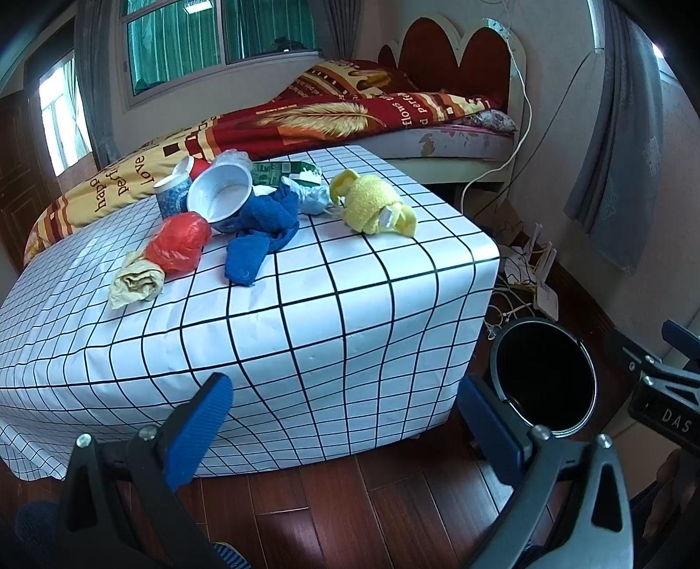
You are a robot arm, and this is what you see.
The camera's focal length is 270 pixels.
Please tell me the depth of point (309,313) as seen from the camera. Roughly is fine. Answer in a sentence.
Measured from the camera, point (309,313) is 21cm away.
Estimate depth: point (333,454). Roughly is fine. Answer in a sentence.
The range from the camera to point (333,454) is 41cm.
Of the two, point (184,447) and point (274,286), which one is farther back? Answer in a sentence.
Looking at point (184,447) and point (274,286), the one further back is point (274,286).
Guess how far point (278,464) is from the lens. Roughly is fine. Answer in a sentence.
Point (278,464) lies at roughly 41cm from the camera.
